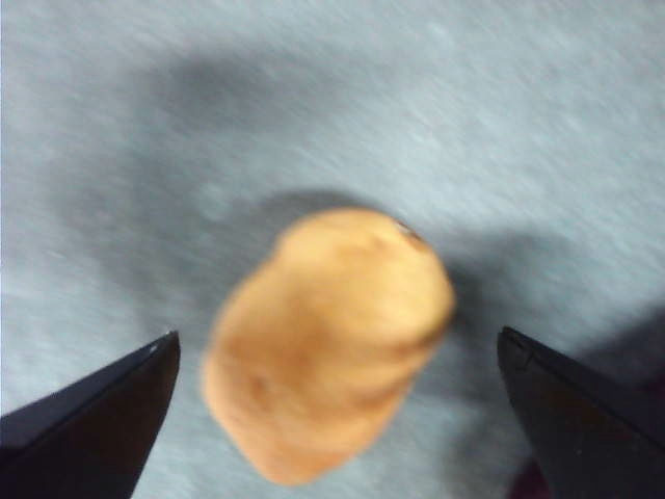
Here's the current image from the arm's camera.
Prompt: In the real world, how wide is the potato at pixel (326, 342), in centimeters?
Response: 6.1 centimeters.

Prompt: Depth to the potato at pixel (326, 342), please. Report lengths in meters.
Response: 0.131 meters.

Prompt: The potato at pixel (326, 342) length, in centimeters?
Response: 8.9 centimeters.

